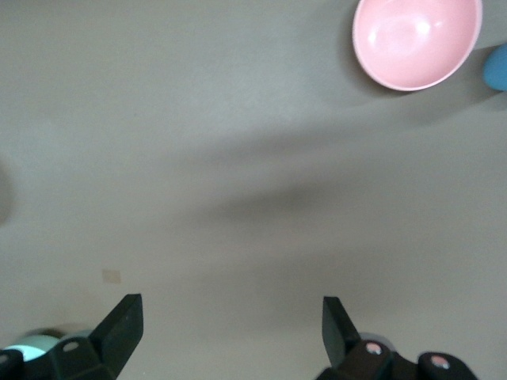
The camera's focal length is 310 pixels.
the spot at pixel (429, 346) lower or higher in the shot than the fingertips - lower
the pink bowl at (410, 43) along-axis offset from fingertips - 24.1 centimetres
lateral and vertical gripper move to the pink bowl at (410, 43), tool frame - 20.7 centimetres right; 21.8 centimetres up
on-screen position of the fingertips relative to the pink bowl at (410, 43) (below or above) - below
